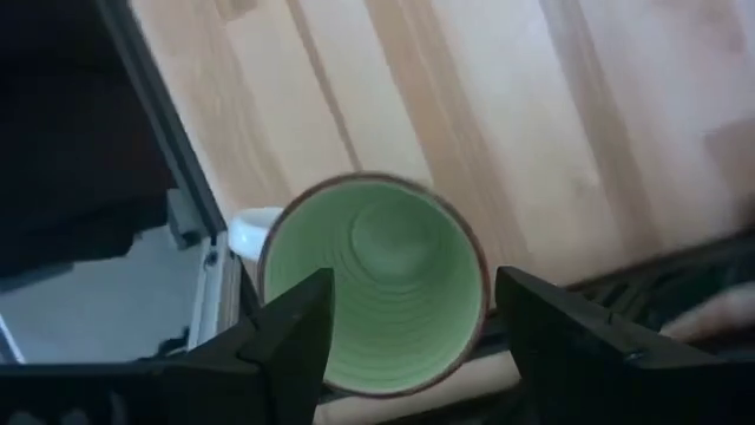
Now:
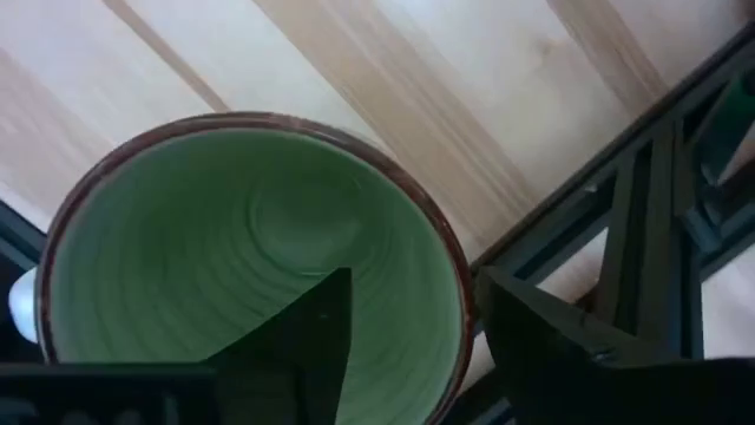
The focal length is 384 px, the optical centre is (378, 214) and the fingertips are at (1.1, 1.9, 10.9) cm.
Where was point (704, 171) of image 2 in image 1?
[650, 315]
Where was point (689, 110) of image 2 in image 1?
[666, 272]
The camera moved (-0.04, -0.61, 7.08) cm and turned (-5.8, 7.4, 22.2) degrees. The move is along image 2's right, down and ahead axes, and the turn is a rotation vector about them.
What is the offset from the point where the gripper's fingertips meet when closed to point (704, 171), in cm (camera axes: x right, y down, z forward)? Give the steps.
Same point in image 1: (650, 315)
Lens distortion: small
Corrected for the turn = (650, 315) rotated by (5.8, -7.4, -22.2) degrees = (590, 178)
Shift in x = 590 - 704 = -114 px
Pixels from centre = 590 - 378 = 212 px
Depth = (focal length × move right - pixels from centre × move ahead) / shift = (384 × (-0.04) - 212 × 7.08) / (-114) = (-15.36 - 1500.96) / (-114) = -1516.32 / (-114) = 13.3 cm
Right of the camera ≈ 11.5 cm
Down from the camera ≈ -1.5 cm
From the fingertips = (right, down, depth) - fingertips = (11.5, -1.5, 13.3) - (1.1, 1.9, 10.9) = (10.4, -3.4, 2.4) cm
Between the fingers? no
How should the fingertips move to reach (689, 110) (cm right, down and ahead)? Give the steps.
Same point in image 1: (666, 272)
Lens distortion: small
Corrected for the turn = (666, 272) rotated by (5.8, -7.4, -22.2) degrees = (590, 136)
Shift in x = 590 - 689 = -99 px
Pixels from centre = 590 - 378 = 212 px
Depth = (focal length × move right - pixels from centre × move ahead) / shift = (384 × (-0.04) - 212 × 7.08) / (-99) = (-15.36 - 1500.96) / (-99) = -1516.32 / (-99) = 15.3 cm
Right of the camera = (x - centre x) × depth / focal length = (689 - 378) × 15.3 / 384 = 12.4 cm
Down from the camera = (y - centre y) × depth / focal length = (110 - 214) × 15.3 / 384 = -4.1 cm
From the fingertips = (right, down, depth) - fingertips = (12.4, -4.1, 15.3) - (1.1, 1.9, 10.9) = (11.3, -6.0, 4.4) cm
Between the fingers? no
